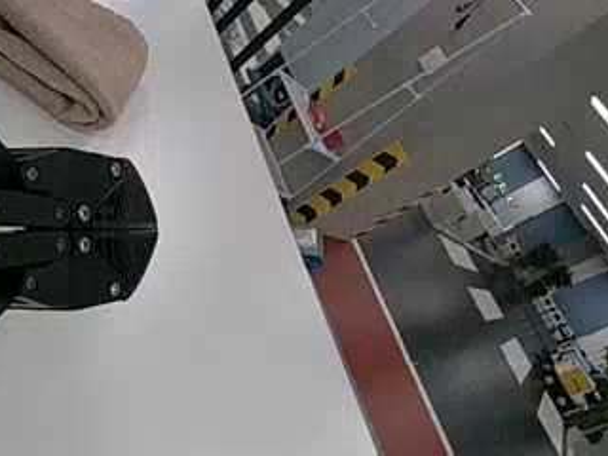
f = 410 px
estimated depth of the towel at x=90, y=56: 0.39 m
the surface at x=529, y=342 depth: 8.43 m
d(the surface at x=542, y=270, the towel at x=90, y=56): 13.91 m
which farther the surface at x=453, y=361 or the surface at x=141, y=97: the surface at x=453, y=361
